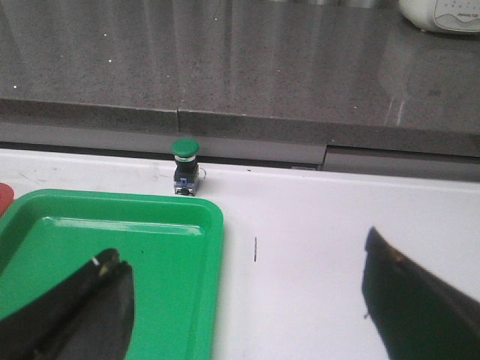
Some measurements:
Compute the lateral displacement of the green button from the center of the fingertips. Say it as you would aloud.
Left by three inches
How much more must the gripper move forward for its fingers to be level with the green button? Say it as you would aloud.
Fifteen inches
